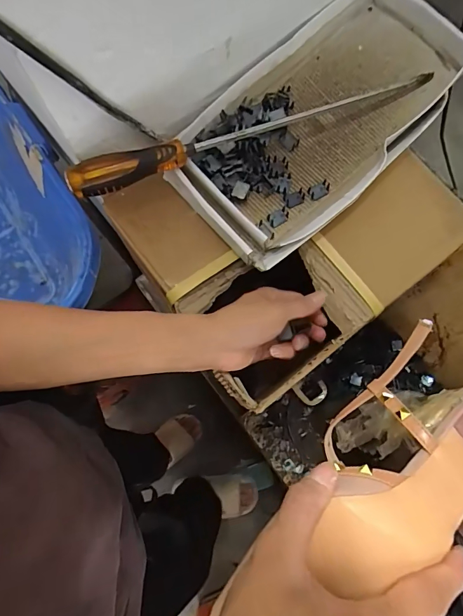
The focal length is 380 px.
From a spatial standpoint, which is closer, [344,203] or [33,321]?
[33,321]

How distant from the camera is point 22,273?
0.62m

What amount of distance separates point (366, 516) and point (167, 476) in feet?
3.71

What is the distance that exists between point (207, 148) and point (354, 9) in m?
0.25

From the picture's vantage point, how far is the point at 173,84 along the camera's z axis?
0.37 m

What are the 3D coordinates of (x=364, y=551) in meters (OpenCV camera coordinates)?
(0.074, 0.135, 0.213)

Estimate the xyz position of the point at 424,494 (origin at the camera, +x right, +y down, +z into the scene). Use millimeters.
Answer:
(115, 111, 228)

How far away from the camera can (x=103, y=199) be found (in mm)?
418

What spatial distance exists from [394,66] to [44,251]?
554 millimetres

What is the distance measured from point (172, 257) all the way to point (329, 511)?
0.28m

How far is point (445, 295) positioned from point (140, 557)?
0.47 metres

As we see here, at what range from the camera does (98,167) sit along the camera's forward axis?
35.6cm

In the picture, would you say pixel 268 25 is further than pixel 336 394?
No

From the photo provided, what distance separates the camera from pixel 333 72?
1.437ft

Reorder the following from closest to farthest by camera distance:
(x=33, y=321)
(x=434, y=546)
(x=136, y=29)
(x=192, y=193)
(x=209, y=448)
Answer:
(x=434, y=546), (x=136, y=29), (x=33, y=321), (x=192, y=193), (x=209, y=448)

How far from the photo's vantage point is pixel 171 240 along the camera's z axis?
41.0 centimetres

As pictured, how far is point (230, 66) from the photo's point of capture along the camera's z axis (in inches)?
15.37

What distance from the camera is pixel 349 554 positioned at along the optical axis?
214 mm

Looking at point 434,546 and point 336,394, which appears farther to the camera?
point 336,394

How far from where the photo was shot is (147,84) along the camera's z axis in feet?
1.16

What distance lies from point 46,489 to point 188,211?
0.943ft

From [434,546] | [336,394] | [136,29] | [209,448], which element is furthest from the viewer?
[209,448]

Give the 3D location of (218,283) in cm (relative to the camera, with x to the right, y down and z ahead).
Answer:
(-1.4, -2.6, 40.7)
